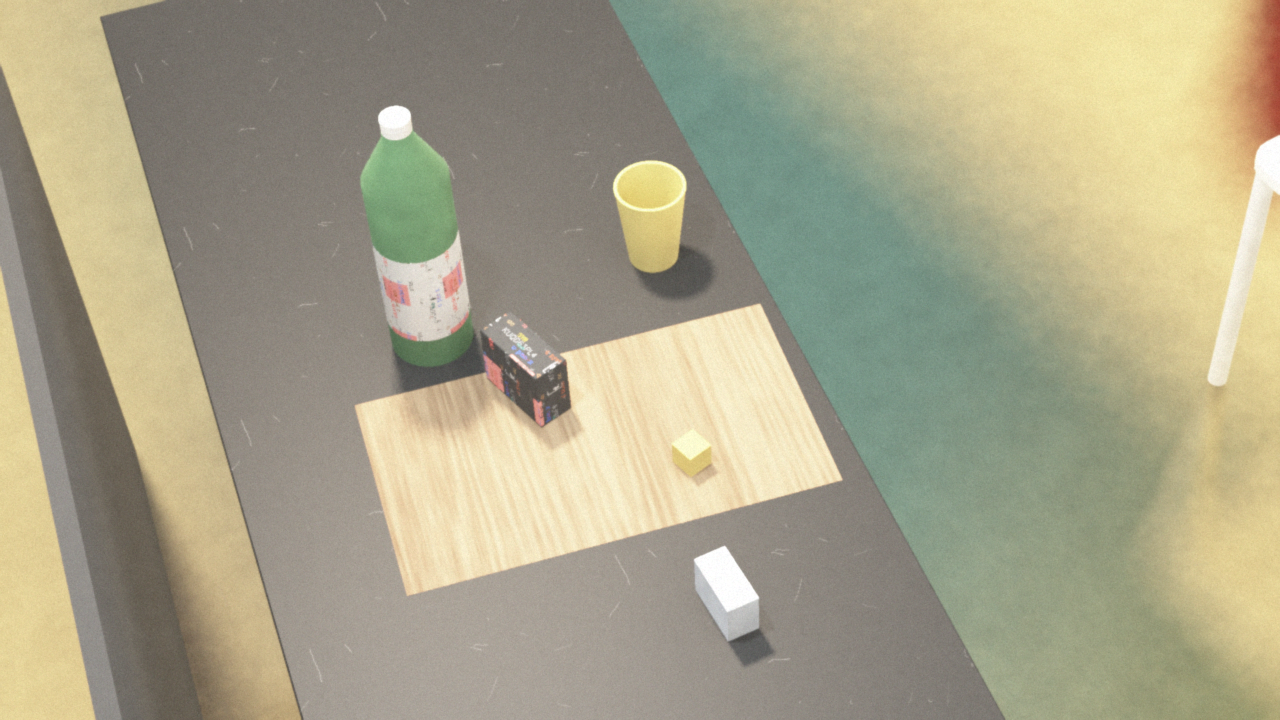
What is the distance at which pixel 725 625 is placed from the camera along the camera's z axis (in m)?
1.972

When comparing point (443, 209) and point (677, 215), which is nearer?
point (443, 209)

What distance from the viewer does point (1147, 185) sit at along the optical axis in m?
3.521

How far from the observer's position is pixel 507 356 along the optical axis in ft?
7.015

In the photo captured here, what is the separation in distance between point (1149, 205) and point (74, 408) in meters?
1.954

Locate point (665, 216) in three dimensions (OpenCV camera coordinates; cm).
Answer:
(2.7, -15.1, 223.7)

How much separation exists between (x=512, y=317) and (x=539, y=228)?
220 millimetres

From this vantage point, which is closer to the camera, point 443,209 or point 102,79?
point 443,209

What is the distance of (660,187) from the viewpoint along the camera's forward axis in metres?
2.292

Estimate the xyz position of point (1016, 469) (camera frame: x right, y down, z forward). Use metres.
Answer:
(0.557, 0.162, 3.135)

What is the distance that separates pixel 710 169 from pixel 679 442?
5.047 feet

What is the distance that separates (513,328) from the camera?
2.159m

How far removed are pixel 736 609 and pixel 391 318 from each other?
1.660 feet

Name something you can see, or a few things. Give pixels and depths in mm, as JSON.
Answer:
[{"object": "box", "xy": [526, 369], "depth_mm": 2121}, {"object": "bottle", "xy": [416, 245], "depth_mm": 2098}]

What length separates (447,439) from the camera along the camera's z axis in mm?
2164

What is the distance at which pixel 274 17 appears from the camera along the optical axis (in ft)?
8.631

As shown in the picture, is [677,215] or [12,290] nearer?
[12,290]

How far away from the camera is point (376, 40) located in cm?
259.2
